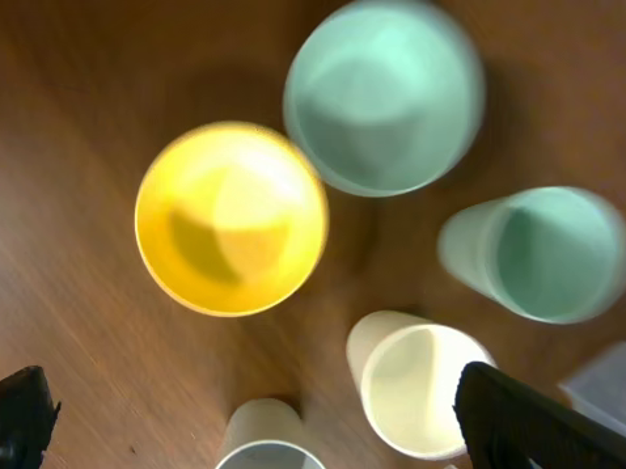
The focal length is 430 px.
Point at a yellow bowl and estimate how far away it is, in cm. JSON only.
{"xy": [229, 202], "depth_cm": 31.1}
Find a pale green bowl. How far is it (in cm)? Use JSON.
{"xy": [384, 91], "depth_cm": 30.9}
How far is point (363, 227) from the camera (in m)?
0.318
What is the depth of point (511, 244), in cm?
30.3
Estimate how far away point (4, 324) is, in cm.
31.6
